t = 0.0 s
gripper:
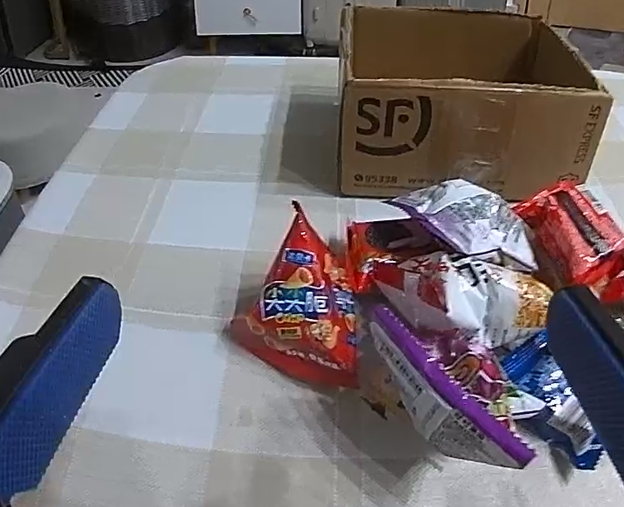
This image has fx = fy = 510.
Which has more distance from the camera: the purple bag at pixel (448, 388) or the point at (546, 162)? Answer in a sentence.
The point at (546, 162) is deeper.
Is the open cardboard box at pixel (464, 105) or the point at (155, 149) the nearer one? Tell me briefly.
Looks like the open cardboard box at pixel (464, 105).
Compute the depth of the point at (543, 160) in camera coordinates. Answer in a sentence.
The depth is 39.5 centimetres.
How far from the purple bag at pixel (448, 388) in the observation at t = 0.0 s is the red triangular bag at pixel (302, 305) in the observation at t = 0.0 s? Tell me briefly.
roughly 10.8 centimetres
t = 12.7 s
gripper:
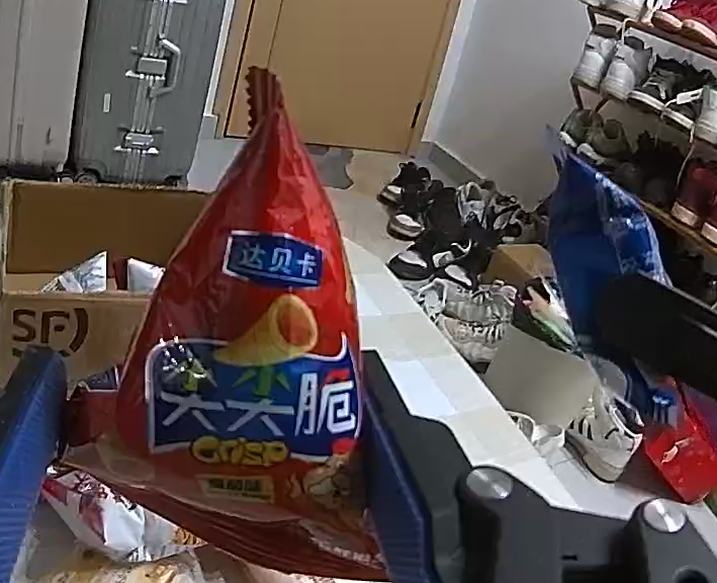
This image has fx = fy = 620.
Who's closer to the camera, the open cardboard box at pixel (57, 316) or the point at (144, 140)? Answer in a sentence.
The open cardboard box at pixel (57, 316) sits closer.
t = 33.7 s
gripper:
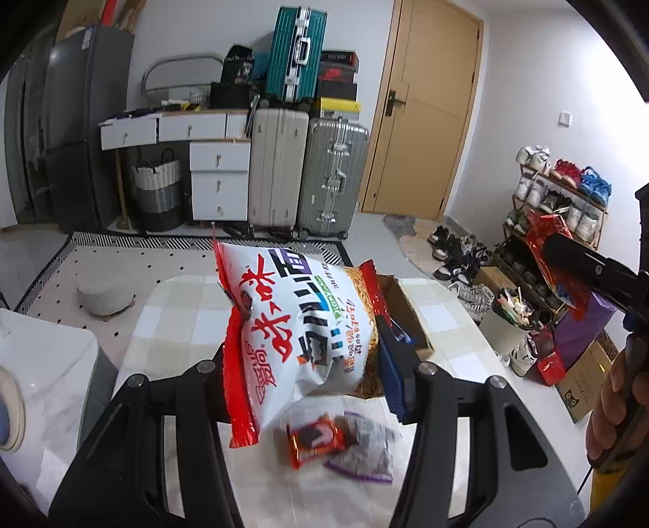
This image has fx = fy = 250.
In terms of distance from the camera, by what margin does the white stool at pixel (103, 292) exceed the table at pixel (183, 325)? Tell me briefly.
61.4 centimetres.
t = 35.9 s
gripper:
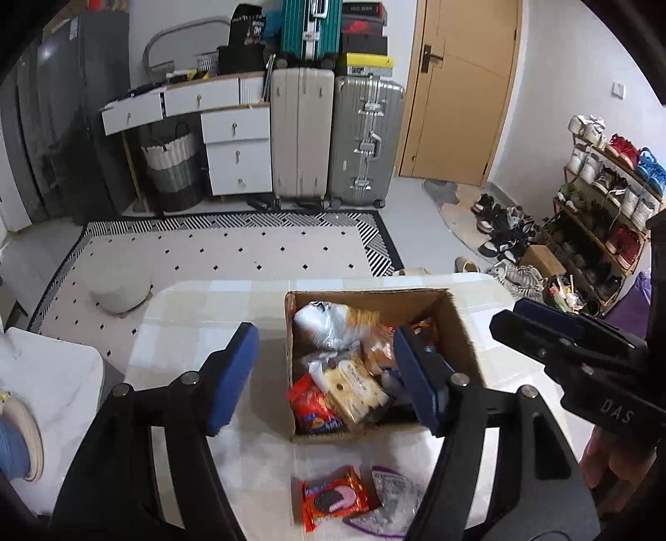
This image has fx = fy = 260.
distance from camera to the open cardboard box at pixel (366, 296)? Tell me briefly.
Close to 31.9 centimetres.
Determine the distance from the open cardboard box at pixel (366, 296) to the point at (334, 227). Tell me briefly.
About 123.6 centimetres.
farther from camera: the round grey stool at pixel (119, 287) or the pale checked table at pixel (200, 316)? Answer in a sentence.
It would be the round grey stool.
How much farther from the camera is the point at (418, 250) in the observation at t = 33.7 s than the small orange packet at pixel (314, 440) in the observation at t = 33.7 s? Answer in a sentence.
It's 176.5 centimetres farther away.
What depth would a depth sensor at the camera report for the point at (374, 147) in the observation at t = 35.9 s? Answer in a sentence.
It's about 133.5 centimetres away.
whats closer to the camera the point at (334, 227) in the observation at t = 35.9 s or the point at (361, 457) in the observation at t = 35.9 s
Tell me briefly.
the point at (361, 457) in the observation at t = 35.9 s
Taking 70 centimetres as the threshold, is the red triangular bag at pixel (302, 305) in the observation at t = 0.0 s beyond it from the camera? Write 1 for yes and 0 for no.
0
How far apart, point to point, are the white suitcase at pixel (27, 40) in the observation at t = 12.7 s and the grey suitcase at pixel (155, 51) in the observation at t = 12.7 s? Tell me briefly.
Roughly 35.7 centimetres in a straight line.
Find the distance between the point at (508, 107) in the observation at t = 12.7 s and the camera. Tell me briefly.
Roughly 287.1 centimetres.
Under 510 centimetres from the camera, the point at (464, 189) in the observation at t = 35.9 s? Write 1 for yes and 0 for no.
1
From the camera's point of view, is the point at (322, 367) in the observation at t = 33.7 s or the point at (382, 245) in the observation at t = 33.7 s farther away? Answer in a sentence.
The point at (382, 245) in the observation at t = 33.7 s is more distant.
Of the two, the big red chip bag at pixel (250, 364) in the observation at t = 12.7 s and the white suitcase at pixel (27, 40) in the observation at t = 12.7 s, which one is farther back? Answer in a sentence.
The white suitcase is deeper.
